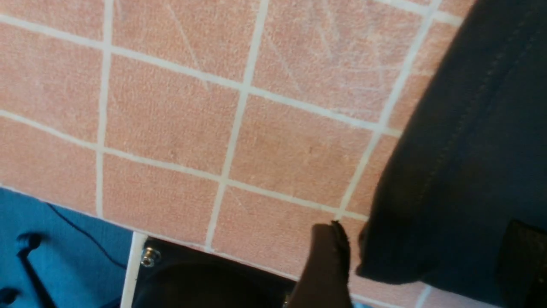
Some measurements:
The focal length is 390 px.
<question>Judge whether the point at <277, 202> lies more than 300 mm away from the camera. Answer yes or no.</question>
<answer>no</answer>
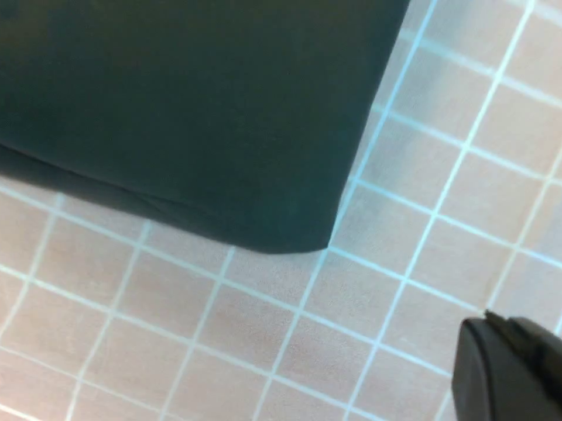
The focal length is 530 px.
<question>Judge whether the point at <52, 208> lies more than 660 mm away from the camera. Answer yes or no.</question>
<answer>no</answer>
